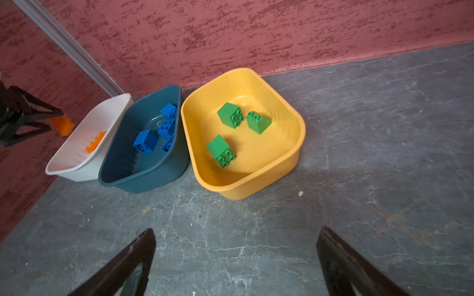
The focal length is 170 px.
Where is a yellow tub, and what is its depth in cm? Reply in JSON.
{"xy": [256, 189], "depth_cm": 23.7}
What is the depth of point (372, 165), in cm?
22.2
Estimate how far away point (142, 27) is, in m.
0.44
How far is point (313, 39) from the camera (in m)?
0.36
